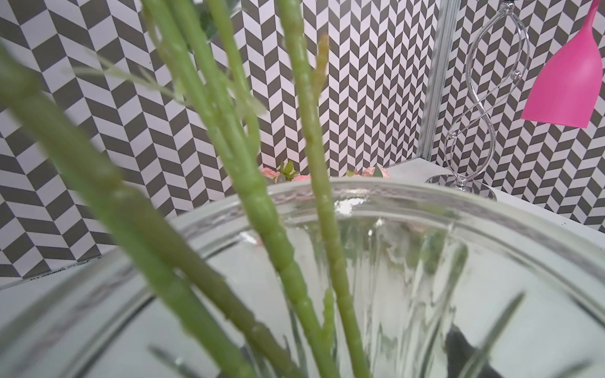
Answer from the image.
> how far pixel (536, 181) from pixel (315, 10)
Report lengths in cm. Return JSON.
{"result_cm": 61.1}
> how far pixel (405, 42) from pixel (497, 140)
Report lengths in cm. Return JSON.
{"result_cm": 33.0}
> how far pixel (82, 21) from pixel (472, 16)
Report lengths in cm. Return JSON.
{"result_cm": 73.0}
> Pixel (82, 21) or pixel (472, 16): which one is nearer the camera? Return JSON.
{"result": "pixel (82, 21)"}
